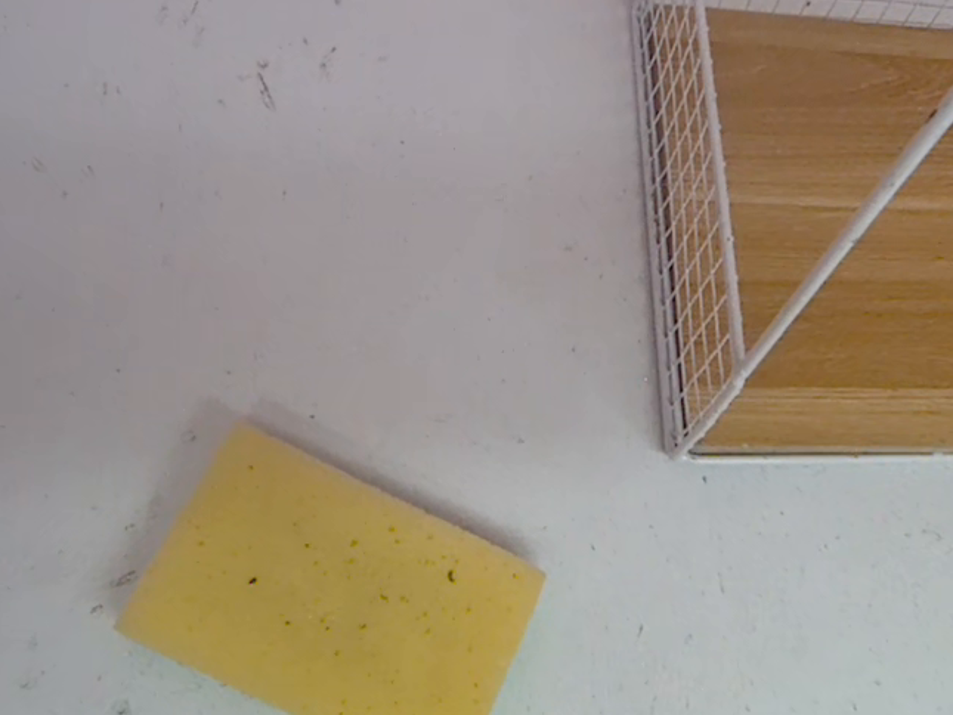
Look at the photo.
What size is the yellow-side-up rectangular sponge @ column 340, row 603 along its longest edge, in metres? Leave out the unit.
Answer:
0.113
Distance of the yellow-side-up rectangular sponge @ column 340, row 603 from the lens, in metres? Leave out the unit.
Answer:
0.312
